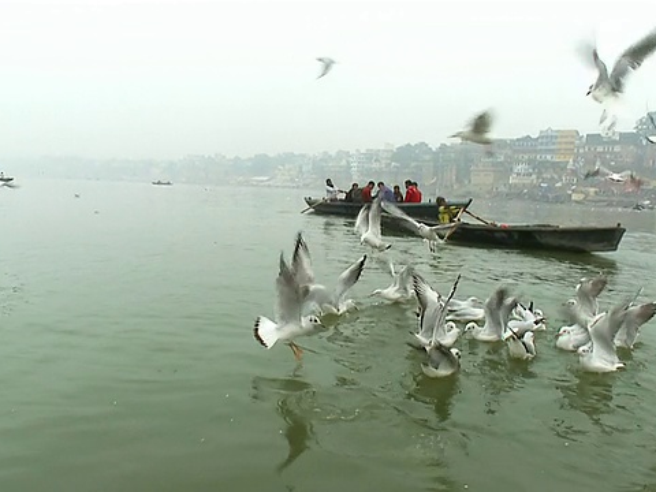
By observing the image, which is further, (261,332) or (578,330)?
(578,330)

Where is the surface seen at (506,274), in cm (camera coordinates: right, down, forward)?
(437, 69, 1459)

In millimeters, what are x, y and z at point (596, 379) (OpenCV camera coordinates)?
(3217, 1597, 7083)

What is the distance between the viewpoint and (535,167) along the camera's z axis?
56114 millimetres

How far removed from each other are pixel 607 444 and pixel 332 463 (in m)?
2.63

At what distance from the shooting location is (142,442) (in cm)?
544

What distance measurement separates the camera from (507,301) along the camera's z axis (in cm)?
799

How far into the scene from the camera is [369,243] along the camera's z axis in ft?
34.6

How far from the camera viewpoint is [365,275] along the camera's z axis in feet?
43.8

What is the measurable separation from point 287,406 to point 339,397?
591 mm

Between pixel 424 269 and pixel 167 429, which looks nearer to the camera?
pixel 167 429

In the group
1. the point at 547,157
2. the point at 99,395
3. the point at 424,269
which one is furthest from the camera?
the point at 547,157

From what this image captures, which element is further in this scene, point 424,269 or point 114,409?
point 424,269

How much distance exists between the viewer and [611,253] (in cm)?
2007

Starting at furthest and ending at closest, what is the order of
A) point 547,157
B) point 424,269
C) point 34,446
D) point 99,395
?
point 547,157 → point 424,269 → point 99,395 → point 34,446

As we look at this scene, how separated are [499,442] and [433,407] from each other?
2.81 ft

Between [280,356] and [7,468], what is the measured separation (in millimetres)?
3346

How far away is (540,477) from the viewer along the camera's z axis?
498 centimetres

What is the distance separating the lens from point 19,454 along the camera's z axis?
205 inches

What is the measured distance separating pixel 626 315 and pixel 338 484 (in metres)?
4.56

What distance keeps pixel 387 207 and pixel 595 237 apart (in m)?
10.4

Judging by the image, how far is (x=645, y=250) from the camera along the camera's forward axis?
22.4 metres

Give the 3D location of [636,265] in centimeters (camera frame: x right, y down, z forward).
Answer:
(933, 60, 1785)
